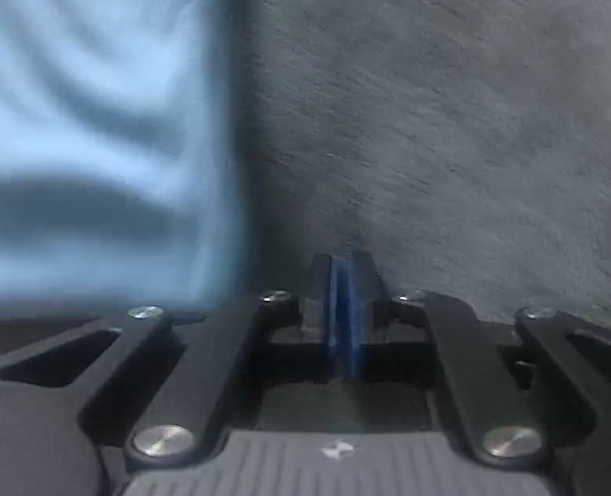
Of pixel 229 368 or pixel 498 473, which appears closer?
pixel 498 473

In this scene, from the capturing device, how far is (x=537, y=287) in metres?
0.104

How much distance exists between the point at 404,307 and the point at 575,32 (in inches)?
2.85

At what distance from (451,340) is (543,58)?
0.070 meters

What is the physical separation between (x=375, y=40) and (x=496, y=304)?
0.241 feet

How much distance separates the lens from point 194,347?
0.086 m

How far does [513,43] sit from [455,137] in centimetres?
2.7

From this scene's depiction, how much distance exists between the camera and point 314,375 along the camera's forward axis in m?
0.098

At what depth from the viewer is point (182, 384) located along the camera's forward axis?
0.077 meters

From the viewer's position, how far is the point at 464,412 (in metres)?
0.068

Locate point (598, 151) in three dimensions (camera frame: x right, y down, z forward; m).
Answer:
(0.057, -0.018, 0.105)

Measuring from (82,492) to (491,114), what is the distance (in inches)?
4.11

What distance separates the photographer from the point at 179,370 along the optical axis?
0.081 meters

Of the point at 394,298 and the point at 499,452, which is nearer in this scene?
the point at 499,452

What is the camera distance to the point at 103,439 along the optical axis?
0.239 feet

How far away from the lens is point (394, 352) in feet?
0.312

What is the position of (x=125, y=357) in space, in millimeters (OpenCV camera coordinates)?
(-26, 16, 83)

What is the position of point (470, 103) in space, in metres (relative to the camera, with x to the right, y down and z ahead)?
(0.036, -0.031, 0.123)

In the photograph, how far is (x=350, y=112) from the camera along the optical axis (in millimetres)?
140
